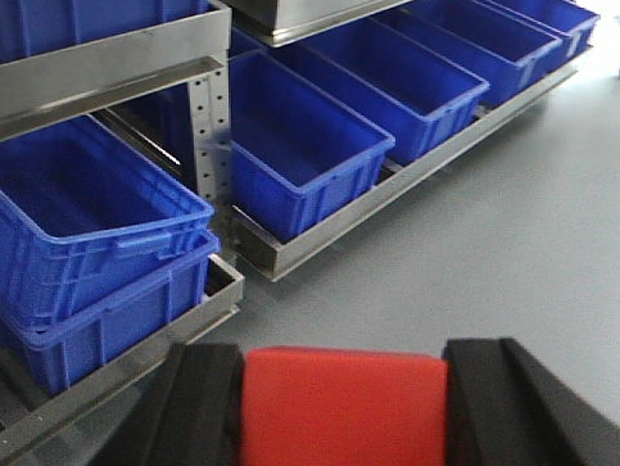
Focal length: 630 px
Any idea how far point (336, 231) is from the red cube seen at (340, 426)? (Unit: m)
1.4
